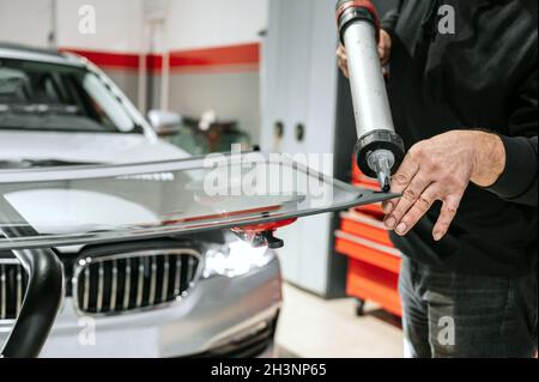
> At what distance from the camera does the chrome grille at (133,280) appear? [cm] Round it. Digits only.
252
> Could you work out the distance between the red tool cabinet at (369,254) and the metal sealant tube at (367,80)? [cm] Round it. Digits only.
217
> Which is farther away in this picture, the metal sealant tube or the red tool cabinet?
red tool cabinet
